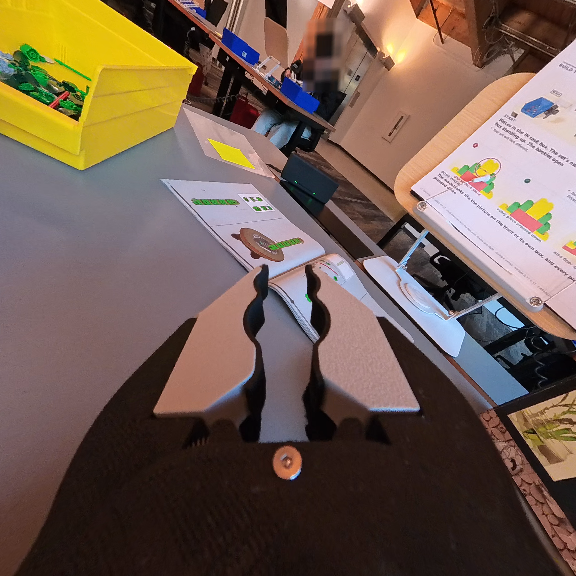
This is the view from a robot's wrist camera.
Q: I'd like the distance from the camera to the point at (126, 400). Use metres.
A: Looks like 0.066 metres.
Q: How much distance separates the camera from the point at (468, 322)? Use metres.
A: I'd say 2.820 metres.
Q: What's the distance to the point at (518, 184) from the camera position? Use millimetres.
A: Somewhere near 339 millimetres.
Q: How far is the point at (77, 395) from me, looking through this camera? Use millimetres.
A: Looks like 140 millimetres.
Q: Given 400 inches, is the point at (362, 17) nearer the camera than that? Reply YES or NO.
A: YES
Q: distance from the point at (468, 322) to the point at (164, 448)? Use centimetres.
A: It comes to 348.3 centimetres.
